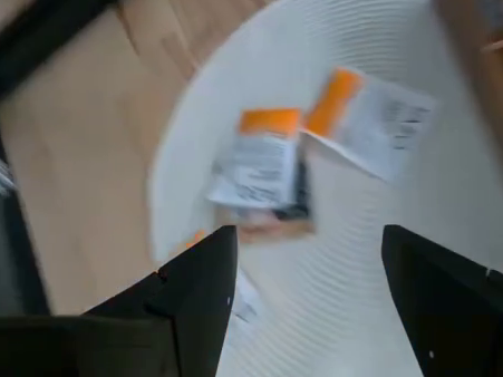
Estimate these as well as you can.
> Please estimate the fingertips' distance from the packets.
A: 10.6 inches
B: 6.9 inches
C: 3.0 inches
D: 4.5 inches
B: 6.9 inches
